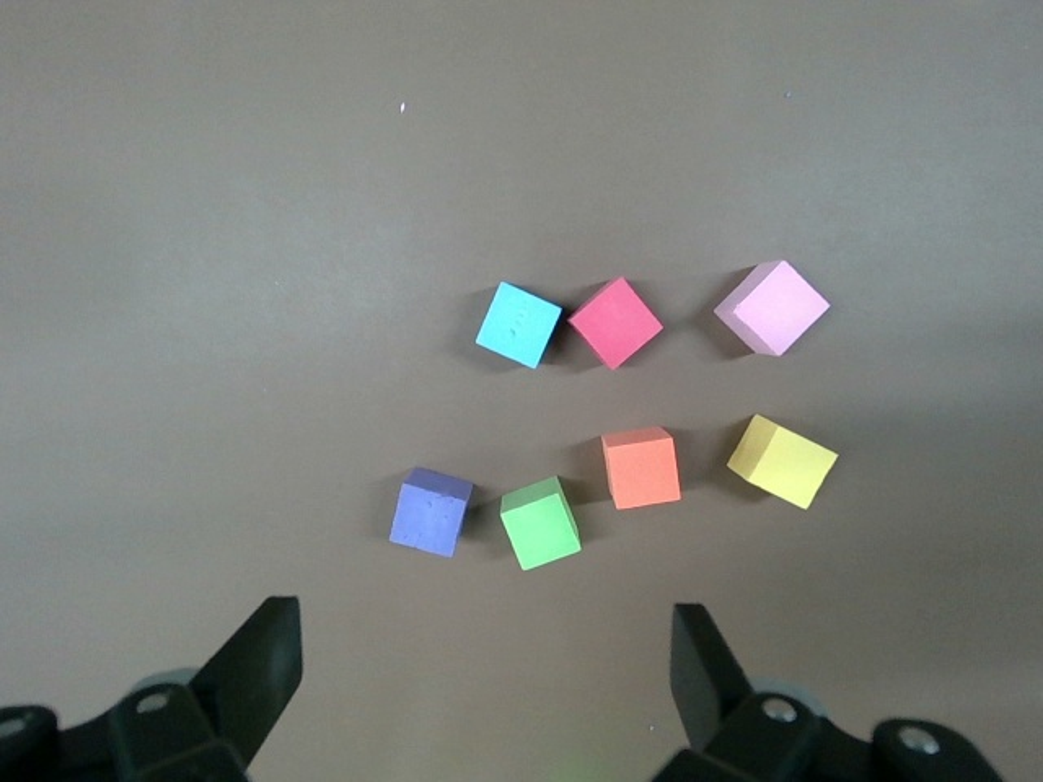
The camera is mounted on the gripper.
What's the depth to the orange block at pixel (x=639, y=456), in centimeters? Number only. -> 57.7
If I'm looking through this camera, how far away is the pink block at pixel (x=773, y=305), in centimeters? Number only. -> 55.9
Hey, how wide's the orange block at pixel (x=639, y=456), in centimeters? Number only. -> 6.3
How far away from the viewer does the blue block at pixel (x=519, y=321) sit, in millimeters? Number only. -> 561
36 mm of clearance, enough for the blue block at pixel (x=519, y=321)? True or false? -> false
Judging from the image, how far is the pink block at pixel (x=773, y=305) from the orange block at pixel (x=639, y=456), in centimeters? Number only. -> 18.0
